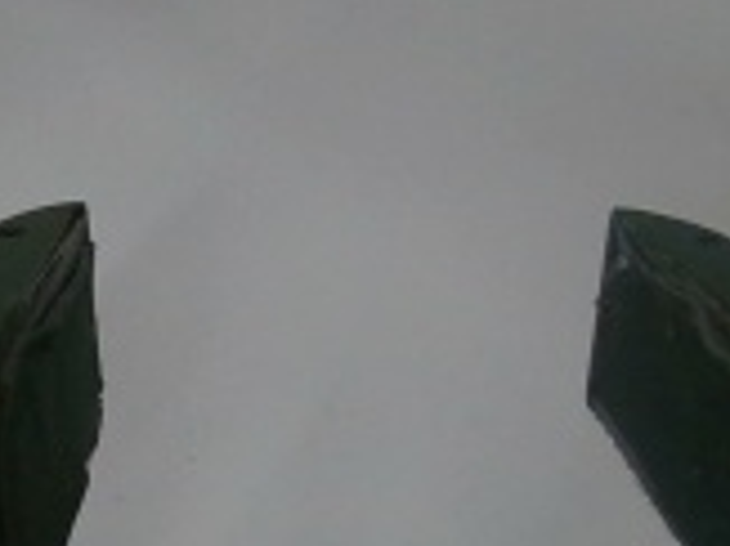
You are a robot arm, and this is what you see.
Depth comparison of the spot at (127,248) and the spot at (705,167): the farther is the spot at (705,167).
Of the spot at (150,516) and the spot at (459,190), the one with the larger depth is the spot at (459,190).
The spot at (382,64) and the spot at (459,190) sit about 0.044 meters from each other.
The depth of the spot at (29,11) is 0.247 meters.
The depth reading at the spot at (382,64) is 0.271 meters.
